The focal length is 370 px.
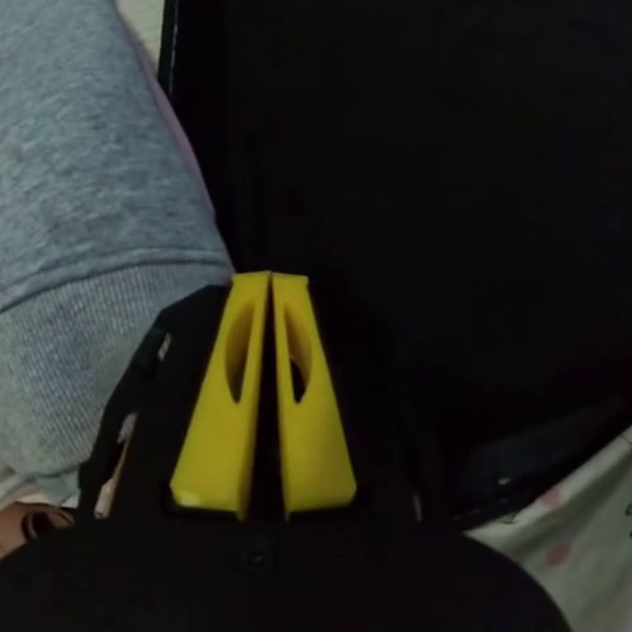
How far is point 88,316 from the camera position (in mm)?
118

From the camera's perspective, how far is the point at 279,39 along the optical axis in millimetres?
203

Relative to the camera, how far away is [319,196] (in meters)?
0.195

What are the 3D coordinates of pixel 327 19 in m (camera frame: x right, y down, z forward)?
(0.014, -0.203, 0.202)

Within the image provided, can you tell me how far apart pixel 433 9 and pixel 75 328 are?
0.297 m

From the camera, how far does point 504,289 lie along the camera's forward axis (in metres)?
0.189

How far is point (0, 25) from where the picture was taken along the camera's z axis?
0.484 feet

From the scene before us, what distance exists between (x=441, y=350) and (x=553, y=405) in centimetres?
7.8

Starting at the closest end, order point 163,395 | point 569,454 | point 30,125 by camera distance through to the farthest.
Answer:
1. point 163,395
2. point 30,125
3. point 569,454

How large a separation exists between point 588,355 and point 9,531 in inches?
21.54

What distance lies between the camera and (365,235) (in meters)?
0.193

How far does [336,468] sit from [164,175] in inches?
5.23

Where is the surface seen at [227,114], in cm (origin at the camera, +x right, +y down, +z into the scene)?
(-5.3, -12.5, 20.2)

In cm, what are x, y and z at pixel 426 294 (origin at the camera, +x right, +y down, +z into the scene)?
(5.8, -1.0, 19.0)

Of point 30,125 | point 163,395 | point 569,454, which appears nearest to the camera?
point 163,395

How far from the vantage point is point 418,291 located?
191mm

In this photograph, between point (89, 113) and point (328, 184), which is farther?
point (328, 184)

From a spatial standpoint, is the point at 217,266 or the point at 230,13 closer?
the point at 217,266

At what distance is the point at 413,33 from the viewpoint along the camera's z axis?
199 millimetres

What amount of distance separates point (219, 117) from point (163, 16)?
0.134m

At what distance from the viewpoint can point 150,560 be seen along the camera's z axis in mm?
47

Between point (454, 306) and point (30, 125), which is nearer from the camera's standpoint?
point (30, 125)

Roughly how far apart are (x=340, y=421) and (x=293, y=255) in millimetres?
130
